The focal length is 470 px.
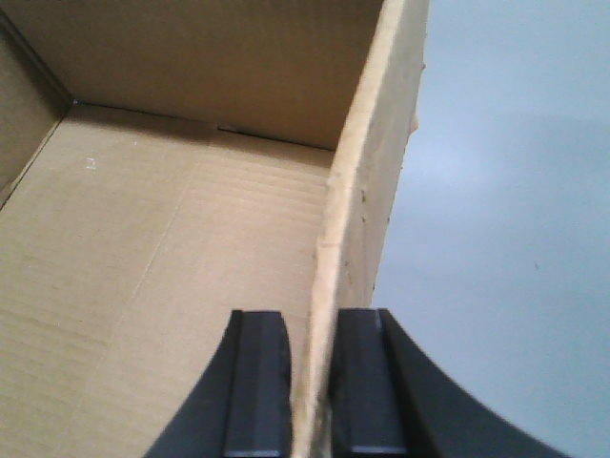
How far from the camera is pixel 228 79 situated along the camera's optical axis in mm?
325

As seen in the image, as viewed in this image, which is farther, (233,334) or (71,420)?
(71,420)

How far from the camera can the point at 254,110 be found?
34.5 centimetres

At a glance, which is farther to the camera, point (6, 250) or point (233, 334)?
point (6, 250)

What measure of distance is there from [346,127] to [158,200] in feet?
0.858

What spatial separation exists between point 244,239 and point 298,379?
23.9cm

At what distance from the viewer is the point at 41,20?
0.330m

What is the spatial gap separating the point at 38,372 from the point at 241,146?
0.203 m

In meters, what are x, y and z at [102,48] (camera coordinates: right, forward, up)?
(-0.144, 0.337, 0.117)

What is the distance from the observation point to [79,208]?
35.6 cm

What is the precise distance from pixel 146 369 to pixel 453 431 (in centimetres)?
25.3

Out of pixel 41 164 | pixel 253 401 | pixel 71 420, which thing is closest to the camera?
pixel 253 401

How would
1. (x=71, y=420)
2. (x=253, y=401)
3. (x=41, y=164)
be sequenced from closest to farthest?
(x=253, y=401)
(x=71, y=420)
(x=41, y=164)

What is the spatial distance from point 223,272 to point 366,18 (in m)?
0.180

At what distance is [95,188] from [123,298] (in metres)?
0.099

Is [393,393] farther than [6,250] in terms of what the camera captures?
No

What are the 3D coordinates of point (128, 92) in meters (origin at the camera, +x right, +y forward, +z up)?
(-0.140, 0.374, 0.096)

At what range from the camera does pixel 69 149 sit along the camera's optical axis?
0.386 metres

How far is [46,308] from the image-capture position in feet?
0.997

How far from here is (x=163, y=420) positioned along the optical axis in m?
0.267

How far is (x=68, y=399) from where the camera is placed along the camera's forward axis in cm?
28.3

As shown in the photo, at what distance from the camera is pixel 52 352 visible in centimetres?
29.4

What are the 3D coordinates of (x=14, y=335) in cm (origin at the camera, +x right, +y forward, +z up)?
(-18.7, 30.5, -7.9)
